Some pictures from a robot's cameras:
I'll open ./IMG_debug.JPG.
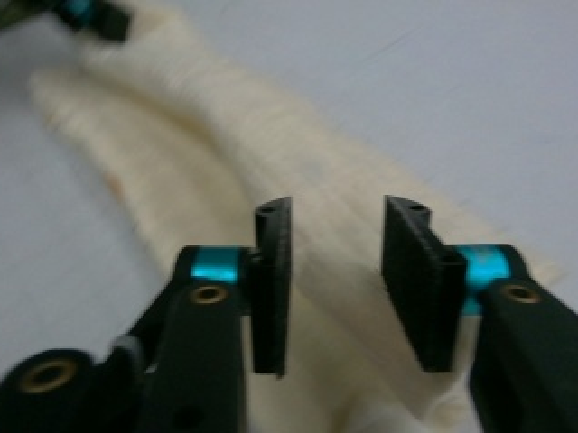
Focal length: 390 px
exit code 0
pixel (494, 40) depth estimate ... 9.9 in
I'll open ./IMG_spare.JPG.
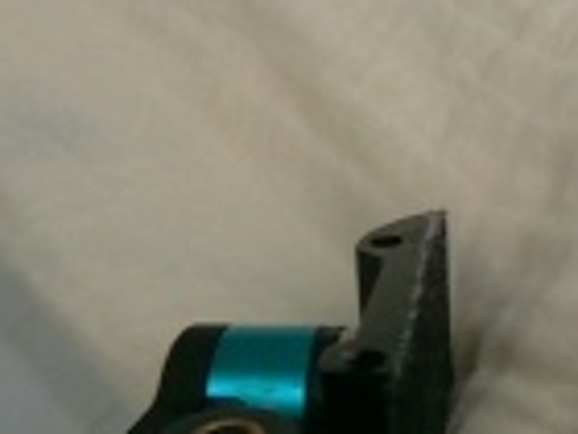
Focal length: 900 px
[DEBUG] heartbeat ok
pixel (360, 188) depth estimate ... 4.5 in
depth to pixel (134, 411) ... 4.1 in
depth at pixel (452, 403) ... 3.6 in
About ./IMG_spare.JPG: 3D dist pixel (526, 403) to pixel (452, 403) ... 0.3 in
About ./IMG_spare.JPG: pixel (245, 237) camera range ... 4.4 in
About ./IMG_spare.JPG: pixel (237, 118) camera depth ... 5.0 in
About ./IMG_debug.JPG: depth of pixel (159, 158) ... 8.1 in
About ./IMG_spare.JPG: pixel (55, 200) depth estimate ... 4.7 in
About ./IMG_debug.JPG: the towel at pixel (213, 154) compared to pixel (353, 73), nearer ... the towel at pixel (213, 154)
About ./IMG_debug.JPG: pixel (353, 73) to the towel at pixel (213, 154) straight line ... 4.1 in
